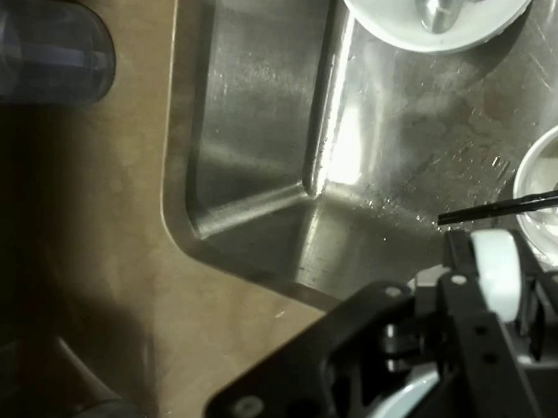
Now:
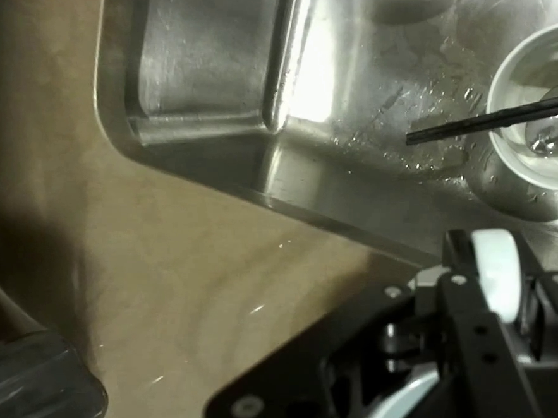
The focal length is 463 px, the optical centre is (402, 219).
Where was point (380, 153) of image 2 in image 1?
[412, 215]
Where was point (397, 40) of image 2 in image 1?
[427, 111]
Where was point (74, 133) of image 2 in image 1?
[144, 234]
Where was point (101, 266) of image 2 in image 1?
[168, 348]
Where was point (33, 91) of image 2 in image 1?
[107, 197]
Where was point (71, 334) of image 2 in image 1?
[142, 403]
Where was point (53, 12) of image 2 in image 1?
[124, 131]
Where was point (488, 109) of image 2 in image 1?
[516, 194]
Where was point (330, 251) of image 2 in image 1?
hidden
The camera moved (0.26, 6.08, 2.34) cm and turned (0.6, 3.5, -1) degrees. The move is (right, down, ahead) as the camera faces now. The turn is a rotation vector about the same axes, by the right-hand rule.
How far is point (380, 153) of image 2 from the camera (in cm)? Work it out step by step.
In image 1: (412, 215)
Lens distortion: small
Without the rotation = (412, 215) rotated by (-0.6, -3.5, 1) degrees = (384, 220)
Disparity in y = 220 - 153 = 67 px
Pixels from centre = 220 - 219 = 1 px
Depth = (focal length × move down - pixels from centre × move ahead) / disparity = (463 × 6.08 - 1 × 2.34) / 67 = (2815.04 - 2.34) / 67 = 2812.7 / 67 = 42.0 cm
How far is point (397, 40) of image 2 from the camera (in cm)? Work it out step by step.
In image 1: (427, 111)
Lens distortion: small
Without the rotation = (427, 111) rotated by (-0.6, -3.5, 1) degrees = (400, 116)
Disparity in y = 116 - 40 = 76 px
Pixels from centre = 116 - 219 = -103 px
Depth = (focal length × move down - pixels from centre × move ahead) / disparity = (463 × 6.08 - (-103) × 2.34) / 76 = (2815.04 - (-241.02)) / 76 = 3056.06 / 76 = 40.2 cm
